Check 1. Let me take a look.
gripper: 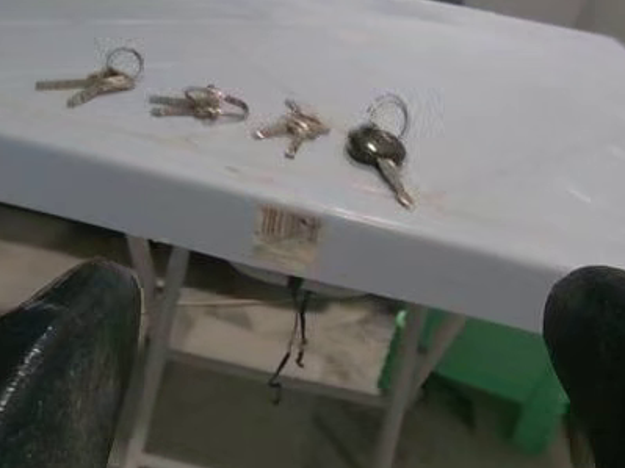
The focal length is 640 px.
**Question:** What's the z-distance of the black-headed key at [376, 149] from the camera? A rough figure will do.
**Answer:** 14 in

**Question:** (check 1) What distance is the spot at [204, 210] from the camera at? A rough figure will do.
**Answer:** 12 in

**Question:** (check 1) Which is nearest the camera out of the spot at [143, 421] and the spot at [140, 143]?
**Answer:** the spot at [140, 143]

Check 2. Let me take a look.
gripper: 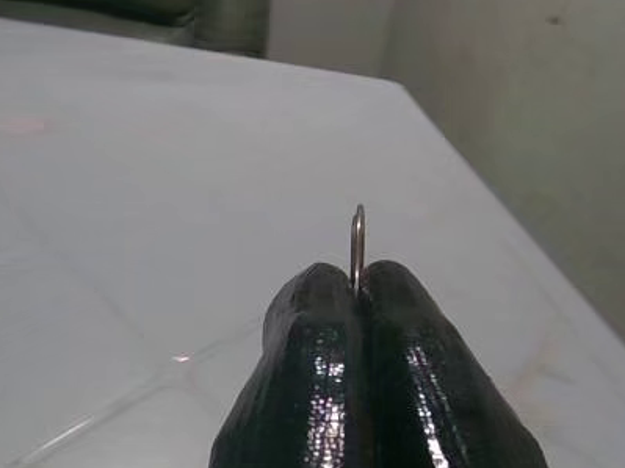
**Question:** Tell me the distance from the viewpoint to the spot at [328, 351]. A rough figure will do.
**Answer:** 3 in

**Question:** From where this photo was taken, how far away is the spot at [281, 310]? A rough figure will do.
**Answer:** 3 in

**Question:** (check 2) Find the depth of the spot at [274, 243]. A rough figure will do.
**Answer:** 14 in

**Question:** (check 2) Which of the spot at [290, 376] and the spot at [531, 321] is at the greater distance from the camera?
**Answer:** the spot at [531, 321]

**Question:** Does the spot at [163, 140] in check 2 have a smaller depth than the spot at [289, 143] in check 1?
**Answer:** no

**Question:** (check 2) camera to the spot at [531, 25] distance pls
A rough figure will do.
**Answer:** 38 in

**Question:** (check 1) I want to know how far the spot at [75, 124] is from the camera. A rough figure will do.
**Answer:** 13 in

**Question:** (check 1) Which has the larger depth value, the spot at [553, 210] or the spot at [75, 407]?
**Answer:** the spot at [553, 210]

